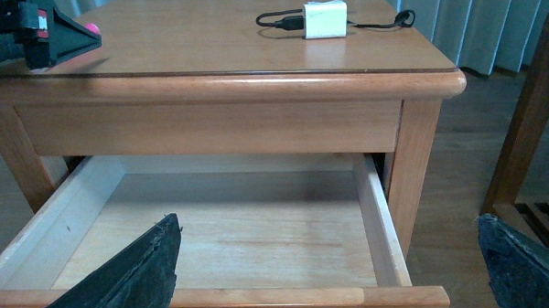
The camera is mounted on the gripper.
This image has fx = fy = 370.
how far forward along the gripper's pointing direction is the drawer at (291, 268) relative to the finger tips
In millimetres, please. 189 millimetres
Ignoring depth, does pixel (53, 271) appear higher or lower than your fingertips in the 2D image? lower
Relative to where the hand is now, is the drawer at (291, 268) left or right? left
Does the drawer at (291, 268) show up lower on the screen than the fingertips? yes
